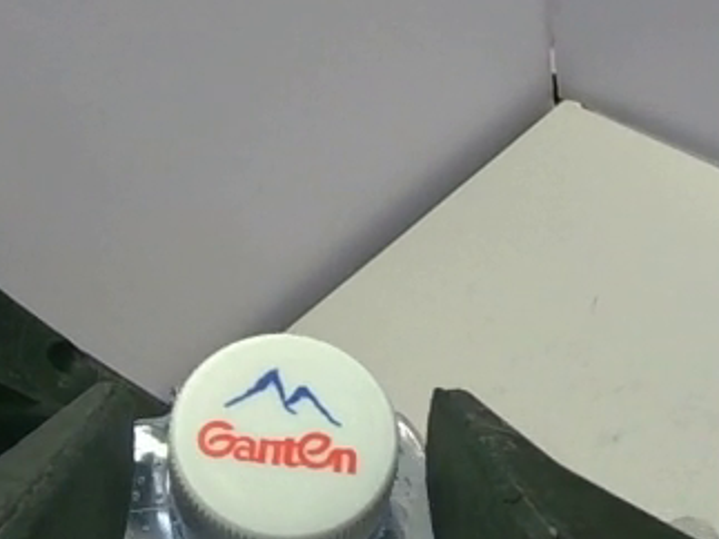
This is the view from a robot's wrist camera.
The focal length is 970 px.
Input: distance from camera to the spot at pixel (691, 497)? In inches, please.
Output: 27.4 inches
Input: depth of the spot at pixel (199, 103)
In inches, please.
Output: 28.0 inches
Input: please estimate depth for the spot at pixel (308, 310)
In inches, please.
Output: 35.1 inches
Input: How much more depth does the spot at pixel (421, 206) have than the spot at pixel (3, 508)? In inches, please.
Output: 33.7 inches
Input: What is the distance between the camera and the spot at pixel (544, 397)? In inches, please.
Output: 30.5 inches
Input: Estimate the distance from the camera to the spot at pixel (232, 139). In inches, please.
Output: 29.4 inches
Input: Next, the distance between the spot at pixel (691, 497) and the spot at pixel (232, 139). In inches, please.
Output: 16.8 inches
